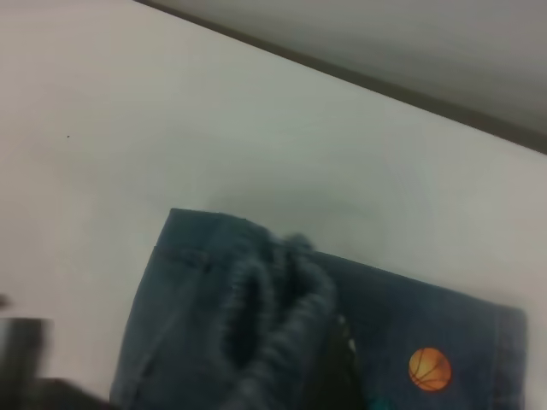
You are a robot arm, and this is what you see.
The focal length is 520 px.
Report the depth value at the spot at 148,82.
=> 55.9 cm.
Is the spot at 481,256 located more distant from the camera compared to the spot at 28,16? (Y/N)
=> N.
Give me the range from the camera to the spot at 408,306.
=> 36.9 cm.
Let me know the depth of the spot at 318,193.
=> 43.5 cm.
Report the depth difference of the spot at 74,26 with respect to the spot at 280,183.
=> 19.0 cm.
